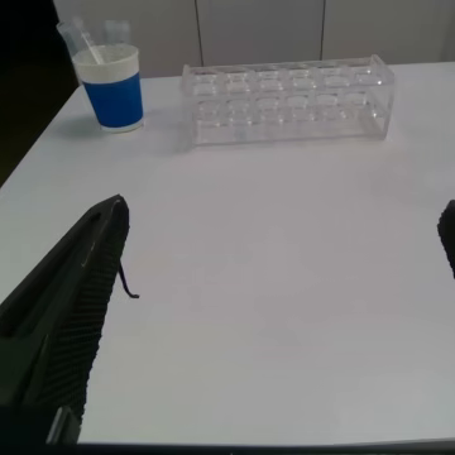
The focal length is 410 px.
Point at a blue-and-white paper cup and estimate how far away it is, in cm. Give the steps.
Position in the image: (110, 77)
Opposite edges: (104, 46), (110, 130)
Size in the image = √((110 − 104)² + (130 − 46)²) = 84 px
True size ≈ 10.3 cm
Depth = focal length × true size ÷ size in the image = 410 × 10.3 ÷ 84 = 50.3 cm
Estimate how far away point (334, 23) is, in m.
1.284
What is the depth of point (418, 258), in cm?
33.5
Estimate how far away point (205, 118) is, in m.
0.472
